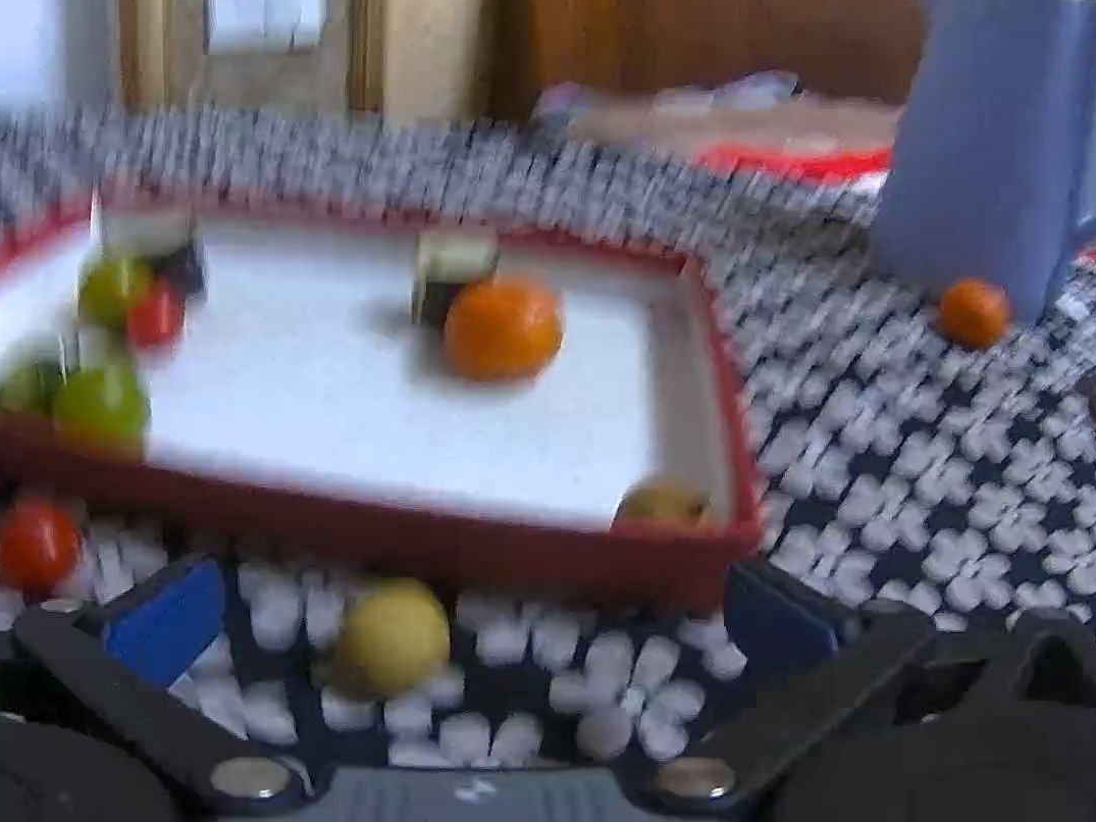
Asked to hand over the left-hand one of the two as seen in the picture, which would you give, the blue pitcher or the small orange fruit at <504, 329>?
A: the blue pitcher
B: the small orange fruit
B
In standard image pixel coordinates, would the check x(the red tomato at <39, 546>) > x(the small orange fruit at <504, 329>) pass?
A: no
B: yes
A
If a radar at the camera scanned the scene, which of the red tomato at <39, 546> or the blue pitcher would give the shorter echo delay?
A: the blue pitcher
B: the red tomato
B
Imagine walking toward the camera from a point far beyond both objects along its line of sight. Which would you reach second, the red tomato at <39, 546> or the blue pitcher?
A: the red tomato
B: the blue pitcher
A
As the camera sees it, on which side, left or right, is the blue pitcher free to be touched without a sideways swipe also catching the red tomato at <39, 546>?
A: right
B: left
A
